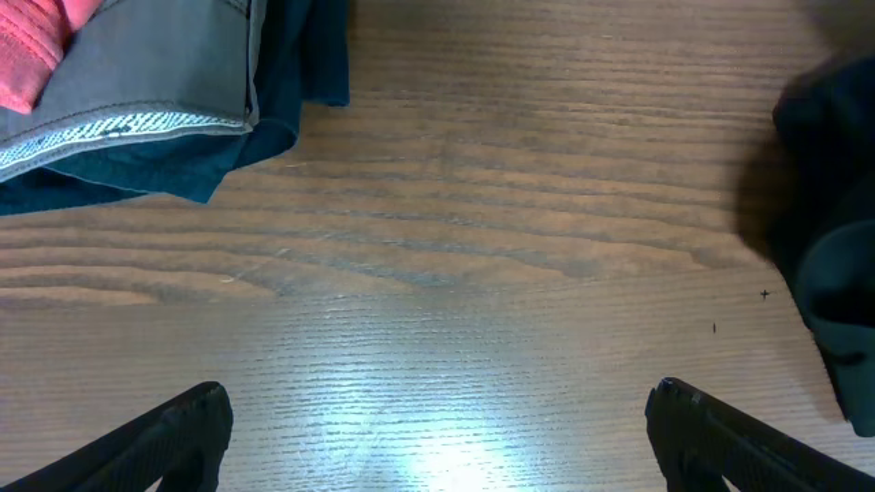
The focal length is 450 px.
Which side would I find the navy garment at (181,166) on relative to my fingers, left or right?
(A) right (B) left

(B) left

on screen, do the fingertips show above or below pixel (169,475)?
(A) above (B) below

(A) above

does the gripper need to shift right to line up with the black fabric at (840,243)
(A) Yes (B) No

(A) Yes

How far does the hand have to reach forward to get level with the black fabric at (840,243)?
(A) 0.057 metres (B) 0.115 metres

(B) 0.115 metres

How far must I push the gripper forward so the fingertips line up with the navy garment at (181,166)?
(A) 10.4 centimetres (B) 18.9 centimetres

(A) 10.4 centimetres

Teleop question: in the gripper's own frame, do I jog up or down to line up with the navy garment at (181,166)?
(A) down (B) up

(B) up

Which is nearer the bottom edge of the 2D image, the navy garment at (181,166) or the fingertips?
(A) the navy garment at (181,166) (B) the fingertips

(B) the fingertips

